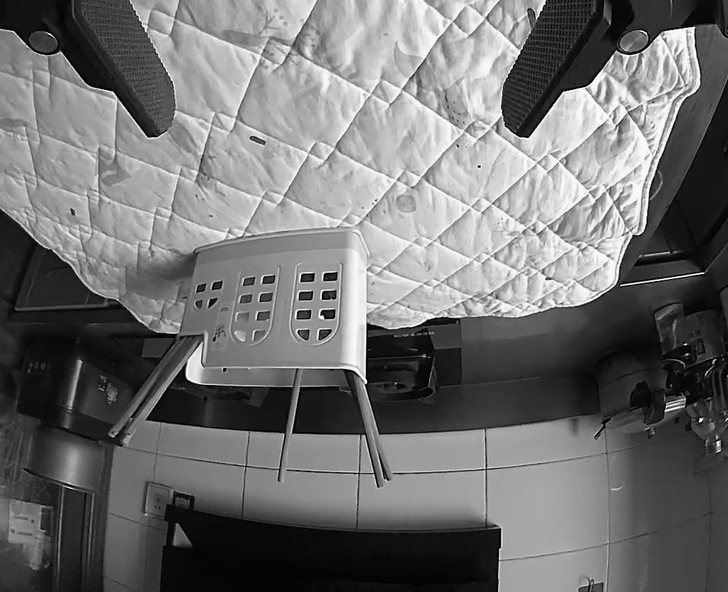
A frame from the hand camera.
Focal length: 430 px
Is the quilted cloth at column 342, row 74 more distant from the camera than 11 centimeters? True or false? True
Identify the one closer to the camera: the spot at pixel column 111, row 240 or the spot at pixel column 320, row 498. spot at pixel column 111, row 240
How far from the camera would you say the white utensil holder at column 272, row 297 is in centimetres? 40.2
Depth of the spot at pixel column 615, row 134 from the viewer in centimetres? 29.2
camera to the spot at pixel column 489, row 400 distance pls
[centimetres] 105.1
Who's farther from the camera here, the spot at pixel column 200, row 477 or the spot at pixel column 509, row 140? spot at pixel column 200, row 477
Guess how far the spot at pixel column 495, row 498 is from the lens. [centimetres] 96.6
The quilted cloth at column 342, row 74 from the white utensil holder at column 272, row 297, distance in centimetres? 22.0
